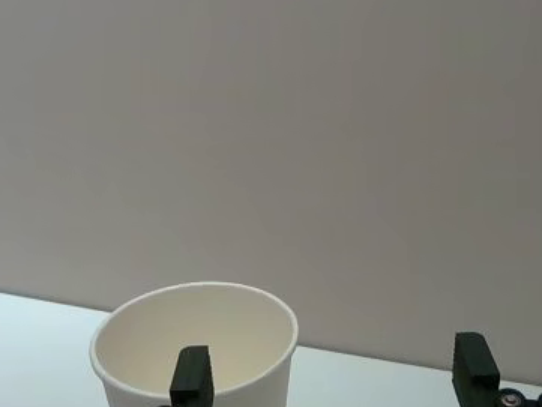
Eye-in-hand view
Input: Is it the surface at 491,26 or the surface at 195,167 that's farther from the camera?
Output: the surface at 195,167
